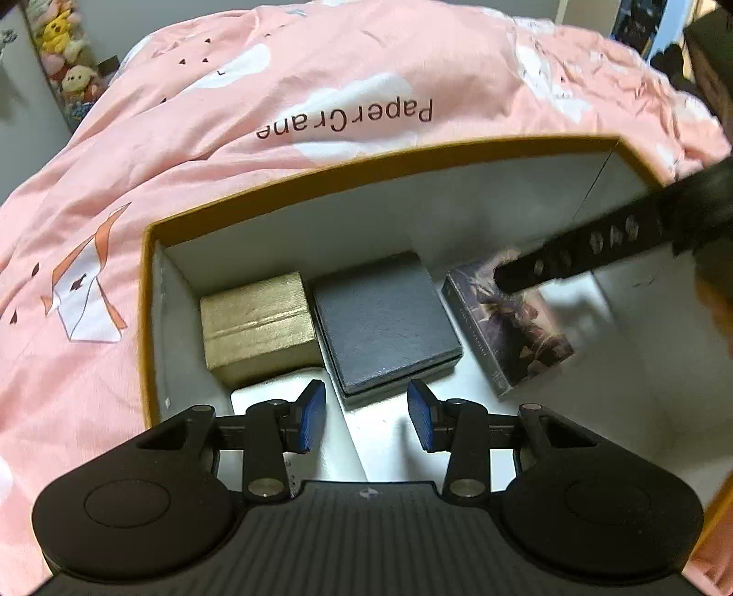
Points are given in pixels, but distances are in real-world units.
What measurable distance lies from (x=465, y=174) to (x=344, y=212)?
0.223 ft

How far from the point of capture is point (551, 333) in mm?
186

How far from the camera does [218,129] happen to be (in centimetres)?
27.0

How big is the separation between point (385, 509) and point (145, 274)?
11.8cm

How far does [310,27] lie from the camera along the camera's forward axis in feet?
1.080

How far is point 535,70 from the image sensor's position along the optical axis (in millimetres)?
382

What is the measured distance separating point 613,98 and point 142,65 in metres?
0.827

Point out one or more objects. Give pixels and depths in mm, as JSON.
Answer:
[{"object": "gold box", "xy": [258, 328], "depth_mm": 162}, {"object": "black case", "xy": [385, 321], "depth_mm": 193}, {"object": "pink bedspread", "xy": [228, 137], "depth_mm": 271}]

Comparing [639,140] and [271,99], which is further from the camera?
[639,140]

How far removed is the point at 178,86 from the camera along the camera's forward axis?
1.114ft

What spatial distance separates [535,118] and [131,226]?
400 mm

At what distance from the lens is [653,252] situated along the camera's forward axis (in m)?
0.176

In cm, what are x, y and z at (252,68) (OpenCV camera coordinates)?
(-13.6, -28.0, 31.6)

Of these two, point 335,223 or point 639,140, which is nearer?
point 335,223

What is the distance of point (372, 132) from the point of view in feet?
0.972

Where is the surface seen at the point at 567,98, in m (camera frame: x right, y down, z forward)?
(0.316, -0.326, 0.396)

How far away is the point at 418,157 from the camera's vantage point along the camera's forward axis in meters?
0.150

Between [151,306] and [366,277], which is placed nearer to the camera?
[151,306]
